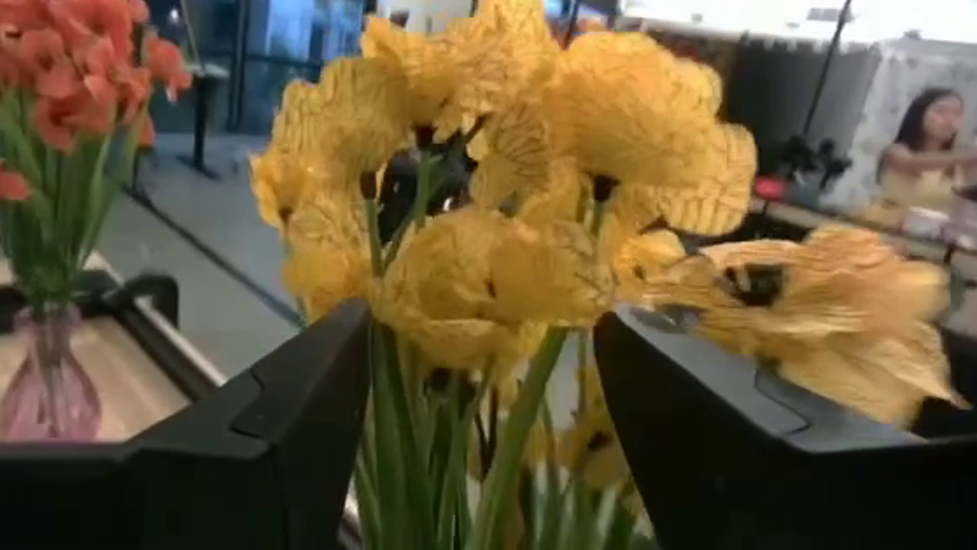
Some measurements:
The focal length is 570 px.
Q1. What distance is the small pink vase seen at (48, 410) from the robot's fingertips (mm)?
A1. About 394 mm from the small pink vase seen at (48, 410).

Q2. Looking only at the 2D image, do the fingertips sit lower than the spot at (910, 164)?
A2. Yes.

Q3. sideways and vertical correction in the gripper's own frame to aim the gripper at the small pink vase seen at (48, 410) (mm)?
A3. In the tool frame, pointing the fingers straight at the small pink vase seen at (48, 410) calls for a shift of 274 mm to the left and 189 mm down.

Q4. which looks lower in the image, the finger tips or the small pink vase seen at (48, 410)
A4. In the image, the small pink vase seen at (48, 410) appears lower than the finger tips.

